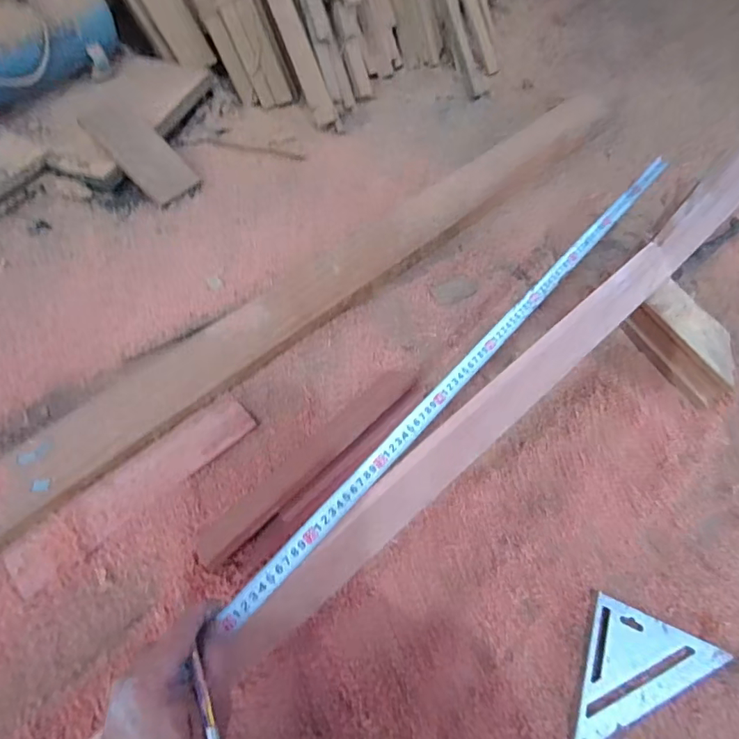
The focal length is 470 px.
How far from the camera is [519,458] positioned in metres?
0.706

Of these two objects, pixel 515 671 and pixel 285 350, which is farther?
pixel 285 350

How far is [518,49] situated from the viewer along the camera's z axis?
4.434ft

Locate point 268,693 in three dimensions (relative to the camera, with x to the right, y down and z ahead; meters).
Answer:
(-0.117, 0.374, 0.539)

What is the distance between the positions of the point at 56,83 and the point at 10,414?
772 millimetres

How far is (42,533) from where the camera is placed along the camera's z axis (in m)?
0.600

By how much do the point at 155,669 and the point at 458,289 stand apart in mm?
725

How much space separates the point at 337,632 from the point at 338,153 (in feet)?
3.150

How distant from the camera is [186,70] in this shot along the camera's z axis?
3.723ft

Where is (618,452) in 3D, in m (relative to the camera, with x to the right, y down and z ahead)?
(0.386, 0.129, 0.721)

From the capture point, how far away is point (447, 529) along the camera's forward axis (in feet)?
2.111

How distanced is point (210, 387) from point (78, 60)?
850mm

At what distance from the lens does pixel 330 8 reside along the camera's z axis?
41.43 inches

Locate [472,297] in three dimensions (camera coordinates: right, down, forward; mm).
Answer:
(191, -134, 867)

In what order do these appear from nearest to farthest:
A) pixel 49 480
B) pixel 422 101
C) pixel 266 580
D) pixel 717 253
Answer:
pixel 266 580, pixel 49 480, pixel 717 253, pixel 422 101

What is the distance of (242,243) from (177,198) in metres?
0.185

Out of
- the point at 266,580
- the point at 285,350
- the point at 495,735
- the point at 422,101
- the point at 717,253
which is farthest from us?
the point at 422,101

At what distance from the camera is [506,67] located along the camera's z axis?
1295mm

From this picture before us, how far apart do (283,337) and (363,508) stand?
0.383 metres

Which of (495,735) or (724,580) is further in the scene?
(724,580)

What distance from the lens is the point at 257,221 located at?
0.936 m

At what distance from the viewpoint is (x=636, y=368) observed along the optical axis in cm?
79.2

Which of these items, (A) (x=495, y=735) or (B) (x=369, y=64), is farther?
(B) (x=369, y=64)
